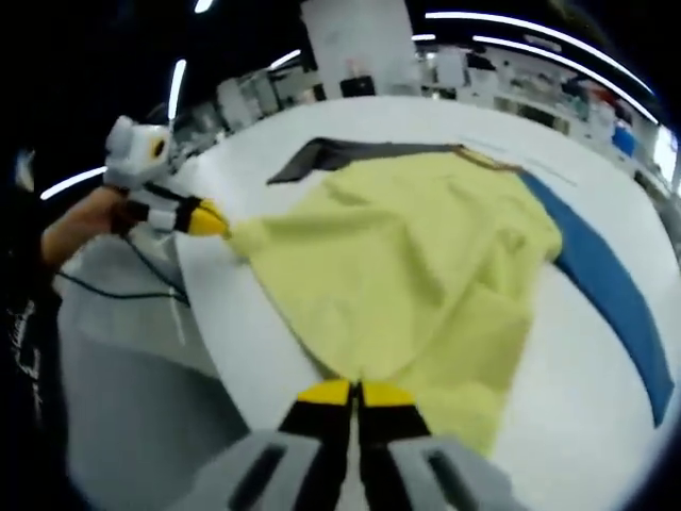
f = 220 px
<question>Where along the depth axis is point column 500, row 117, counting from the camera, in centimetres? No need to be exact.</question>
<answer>~52 cm.</answer>
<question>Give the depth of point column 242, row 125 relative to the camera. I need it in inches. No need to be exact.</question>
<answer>~167 in.</answer>
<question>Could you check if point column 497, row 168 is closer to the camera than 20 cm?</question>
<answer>Nope.</answer>
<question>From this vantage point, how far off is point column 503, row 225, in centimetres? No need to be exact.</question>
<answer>~20 cm.</answer>
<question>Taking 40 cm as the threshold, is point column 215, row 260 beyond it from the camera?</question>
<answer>Nope.</answer>
